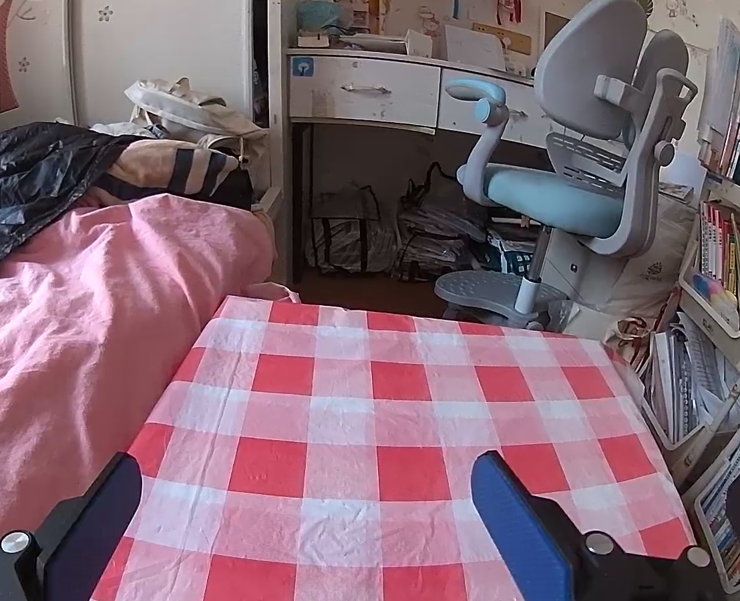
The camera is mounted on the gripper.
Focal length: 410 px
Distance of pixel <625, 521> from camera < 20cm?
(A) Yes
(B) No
B
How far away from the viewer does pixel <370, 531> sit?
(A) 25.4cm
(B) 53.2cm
A
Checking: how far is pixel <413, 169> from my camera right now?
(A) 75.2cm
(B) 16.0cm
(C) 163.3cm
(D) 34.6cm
C
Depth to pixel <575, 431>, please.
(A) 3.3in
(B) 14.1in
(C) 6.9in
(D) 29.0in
B
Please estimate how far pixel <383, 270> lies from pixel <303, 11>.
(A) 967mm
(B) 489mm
A
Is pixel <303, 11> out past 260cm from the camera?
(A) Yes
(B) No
B
